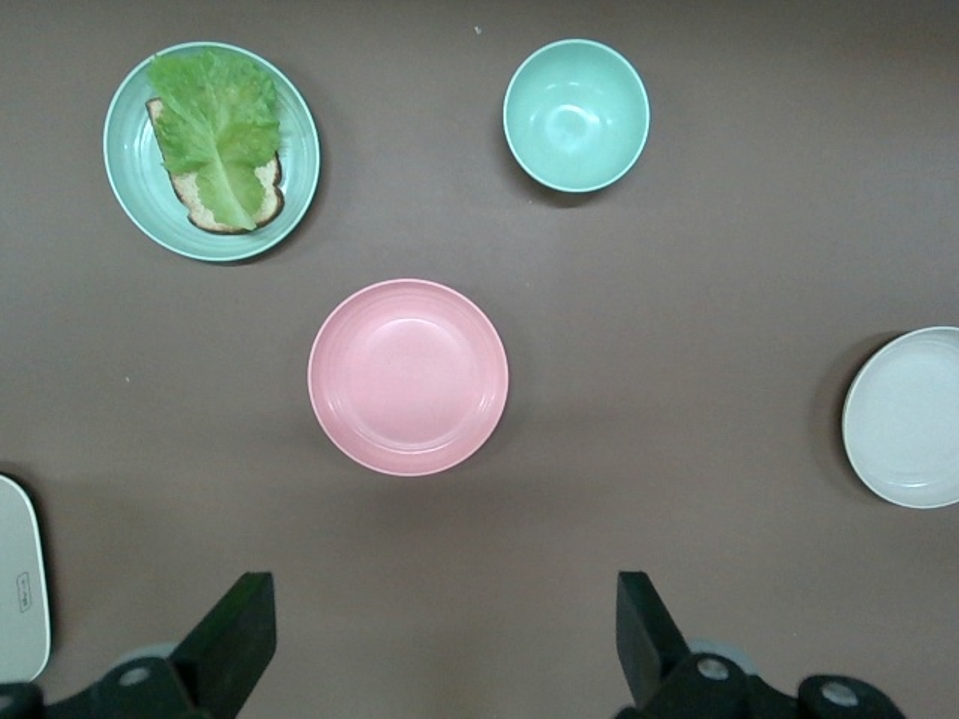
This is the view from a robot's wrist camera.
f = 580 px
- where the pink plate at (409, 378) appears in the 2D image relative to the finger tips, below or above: Above.
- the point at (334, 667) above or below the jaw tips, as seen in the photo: Below.
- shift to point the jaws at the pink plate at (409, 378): 7 centimeters left and 1 centimeter up.
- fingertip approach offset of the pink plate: 44 centimeters.
